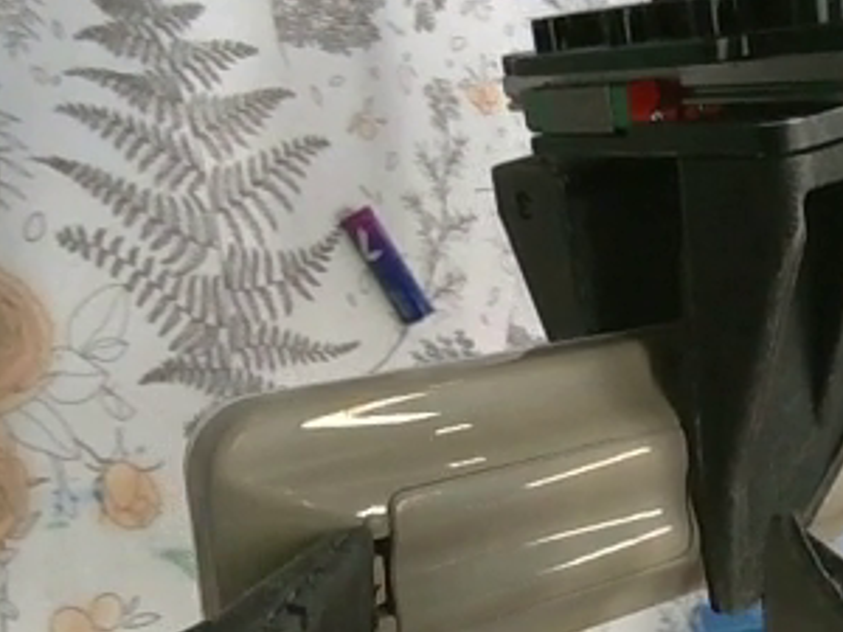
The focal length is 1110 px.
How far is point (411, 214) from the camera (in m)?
0.40
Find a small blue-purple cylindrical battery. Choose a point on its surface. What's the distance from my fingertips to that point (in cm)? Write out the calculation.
Where the fingertips would meet: pixel (566, 550), depth ≈ 14.9 cm
Small blue-purple cylindrical battery: pixel (361, 226), depth ≈ 37.1 cm
Ahead = object depth - fingertip depth = 37.1 - 14.9 = 22.2 cm
Right of the fingertips ≈ -7.1 cm
Down from the fingertips ≈ -8.0 cm
Straight-line distance = √(ahead² + right² + down²) = √(22.2² + (-7.1)² + (-8.0)²) = 24.6 cm
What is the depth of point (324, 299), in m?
0.36
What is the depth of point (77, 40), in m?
0.32
